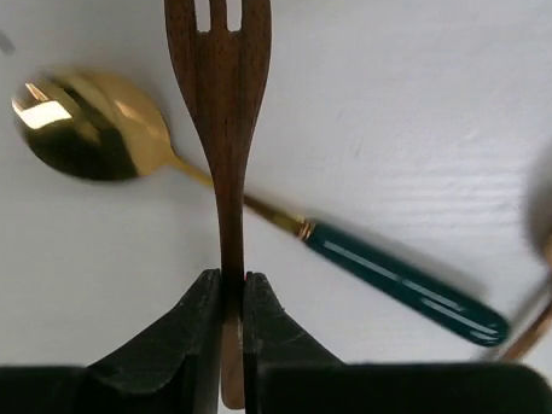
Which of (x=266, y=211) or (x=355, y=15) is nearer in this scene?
(x=355, y=15)

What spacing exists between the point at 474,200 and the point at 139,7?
12.2 centimetres

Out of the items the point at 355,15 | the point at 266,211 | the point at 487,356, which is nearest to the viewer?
the point at 355,15

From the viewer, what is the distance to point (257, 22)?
112 mm

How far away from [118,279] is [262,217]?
65 millimetres

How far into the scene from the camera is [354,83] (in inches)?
5.70

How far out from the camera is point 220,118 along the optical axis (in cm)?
11.5

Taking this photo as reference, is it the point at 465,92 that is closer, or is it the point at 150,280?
the point at 465,92

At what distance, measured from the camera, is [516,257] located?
171 mm

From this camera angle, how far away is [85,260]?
0.180 meters

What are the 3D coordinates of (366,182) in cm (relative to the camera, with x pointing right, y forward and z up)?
(3.0, 16.0, 0.8)

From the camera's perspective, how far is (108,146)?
0.151 meters

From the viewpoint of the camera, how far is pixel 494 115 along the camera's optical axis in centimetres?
14.8

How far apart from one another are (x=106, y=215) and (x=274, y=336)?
0.104 metres

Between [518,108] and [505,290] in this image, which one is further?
[505,290]

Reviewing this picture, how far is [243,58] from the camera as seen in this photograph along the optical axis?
0.370ft

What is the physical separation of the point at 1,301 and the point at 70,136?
0.090 m

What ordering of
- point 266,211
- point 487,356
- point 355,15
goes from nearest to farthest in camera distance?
point 355,15
point 266,211
point 487,356

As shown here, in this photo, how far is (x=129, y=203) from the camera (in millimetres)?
168

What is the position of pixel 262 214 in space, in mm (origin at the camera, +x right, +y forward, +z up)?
(-5, 165, -3)

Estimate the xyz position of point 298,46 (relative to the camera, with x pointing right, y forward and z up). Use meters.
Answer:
(0.007, 0.140, 0.047)

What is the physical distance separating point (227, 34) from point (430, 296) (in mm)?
115

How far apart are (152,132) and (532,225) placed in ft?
0.429
